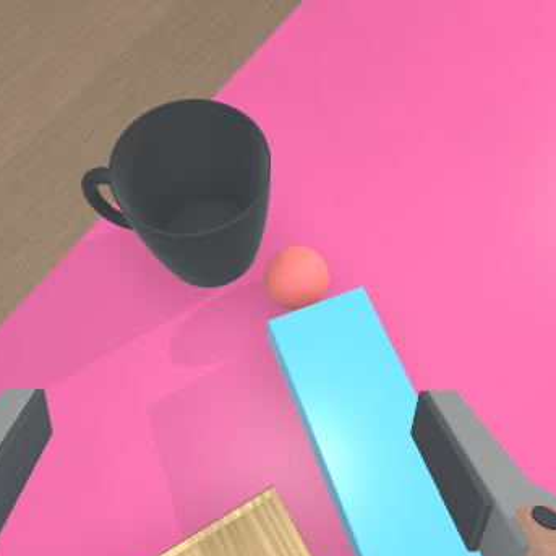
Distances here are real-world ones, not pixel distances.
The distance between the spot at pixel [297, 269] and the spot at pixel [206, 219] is 0.096 metres.
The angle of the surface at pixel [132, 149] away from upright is 1°.
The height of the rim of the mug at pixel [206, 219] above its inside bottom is 0.094 metres.
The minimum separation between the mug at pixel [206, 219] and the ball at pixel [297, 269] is 0.011 metres.
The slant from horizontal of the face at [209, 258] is 87°.
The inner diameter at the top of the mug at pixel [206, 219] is 0.087 metres.
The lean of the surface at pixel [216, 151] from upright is 5°.
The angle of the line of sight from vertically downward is 22°.
